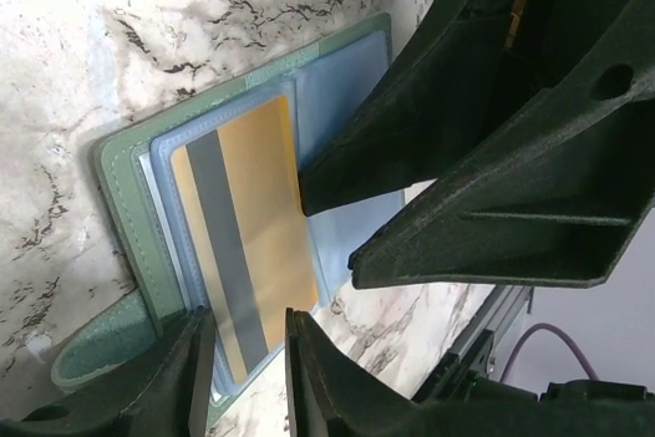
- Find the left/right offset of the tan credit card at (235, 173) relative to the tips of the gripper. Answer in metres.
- Left: 0.003 m.
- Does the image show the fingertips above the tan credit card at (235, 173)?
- No.
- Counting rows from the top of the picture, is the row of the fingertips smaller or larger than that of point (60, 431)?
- Smaller.
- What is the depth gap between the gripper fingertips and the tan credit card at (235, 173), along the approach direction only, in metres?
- Roughly 0.034 m.
